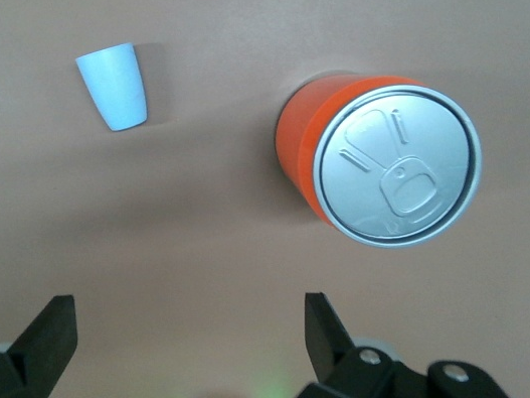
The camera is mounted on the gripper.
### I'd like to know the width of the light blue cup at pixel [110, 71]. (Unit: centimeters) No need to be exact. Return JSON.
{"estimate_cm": 7}

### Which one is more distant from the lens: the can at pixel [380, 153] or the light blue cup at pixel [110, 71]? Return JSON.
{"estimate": "light blue cup"}

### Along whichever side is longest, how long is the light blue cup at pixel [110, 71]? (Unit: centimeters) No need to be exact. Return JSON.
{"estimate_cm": 11}

